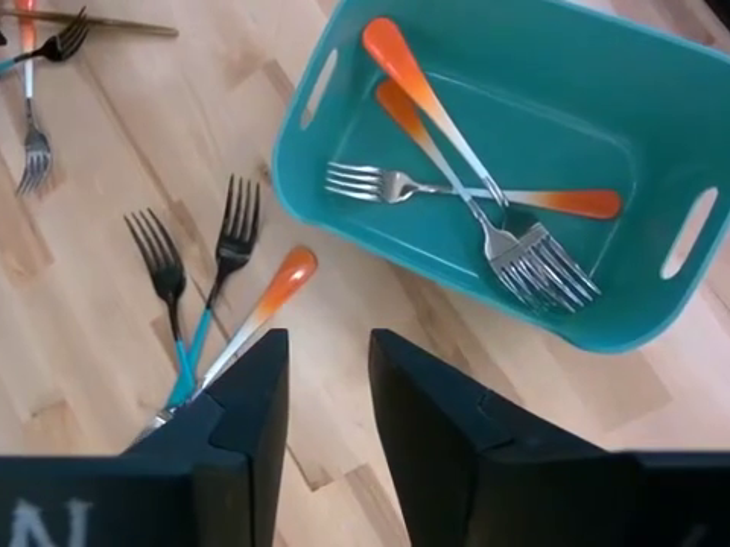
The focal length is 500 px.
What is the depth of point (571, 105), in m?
0.29
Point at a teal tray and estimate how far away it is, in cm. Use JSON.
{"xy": [637, 123], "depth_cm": 27.3}
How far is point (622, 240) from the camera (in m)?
0.28
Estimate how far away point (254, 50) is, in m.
0.35
